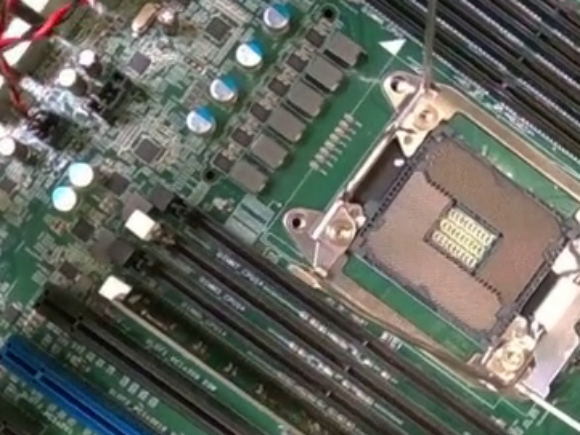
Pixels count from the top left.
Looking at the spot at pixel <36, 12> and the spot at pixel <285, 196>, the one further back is the spot at pixel <285, 196>.
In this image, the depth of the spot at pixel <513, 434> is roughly 21.4 centimeters.
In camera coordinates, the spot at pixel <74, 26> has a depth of 20.5 centimeters.
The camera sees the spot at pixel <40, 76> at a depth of 20.4 centimeters.
